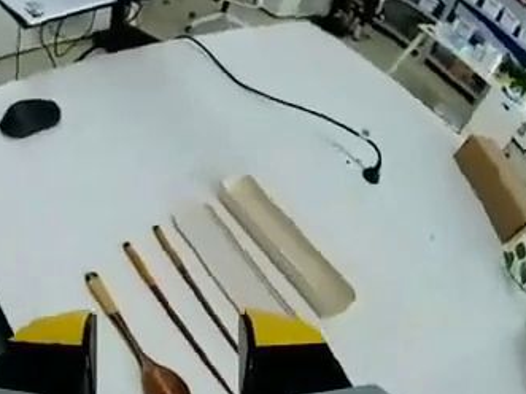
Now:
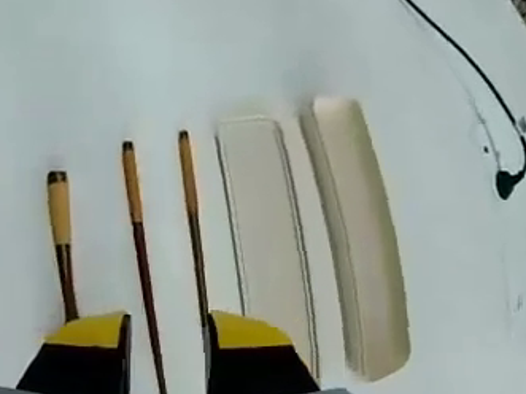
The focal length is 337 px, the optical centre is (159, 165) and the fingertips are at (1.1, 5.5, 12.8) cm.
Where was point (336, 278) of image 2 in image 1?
[283, 276]
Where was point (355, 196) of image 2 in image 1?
[271, 226]
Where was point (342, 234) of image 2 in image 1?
[274, 250]
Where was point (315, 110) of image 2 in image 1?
[226, 188]
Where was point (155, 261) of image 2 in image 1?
[176, 306]
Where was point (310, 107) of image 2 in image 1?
[222, 188]
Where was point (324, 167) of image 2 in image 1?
[246, 218]
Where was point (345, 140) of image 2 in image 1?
[251, 199]
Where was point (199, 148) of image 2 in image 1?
[168, 233]
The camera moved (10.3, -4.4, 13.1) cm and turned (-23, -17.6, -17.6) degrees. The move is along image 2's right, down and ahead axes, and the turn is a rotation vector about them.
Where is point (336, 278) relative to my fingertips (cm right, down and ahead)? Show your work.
In image 1: (283, 276)
Lens distortion: large, but it mostly cancels out here
Corrected for the turn = (283, 276) rotated by (23, 17.6, 17.6) degrees = (379, 196)
Parallax in y = 196 - 278 = -82 px
Pixels from centre = 196 - 165 = 31 px
Depth = (focal length · move down - pixels from centre · move ahead) / parallax = (337 · (-4.4) - 31 · 13.1) / (-82) = (-1482.8 - 406.1) / (-82) = -1888.9 / (-82) = 23.0 cm
Right of the camera ≈ 14.0 cm
Down from the camera ≈ 9.0 cm
Offset = (right, down, depth) - fingertips = (14.0, 9.0, 23.0) - (1.1, 5.5, 12.8) = (12.9, 3.5, 10.2) cm
Would the fingertips close on that exact spot? no
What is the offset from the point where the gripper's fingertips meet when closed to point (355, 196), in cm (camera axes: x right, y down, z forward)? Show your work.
In image 1: (271, 226)
Lens distortion: too large to triangulate
Estimated depth ≈ 23.8 cm
Right of the camera ≈ 15.7 cm
Down from the camera ≈ 2.5 cm
Offset = (right, down, depth) - fingertips = (15.7, 2.5, 23.8) - (1.1, 5.5, 12.8) = (14.6, -3.0, 11.0) cm
Would the fingertips close on that exact spot? no
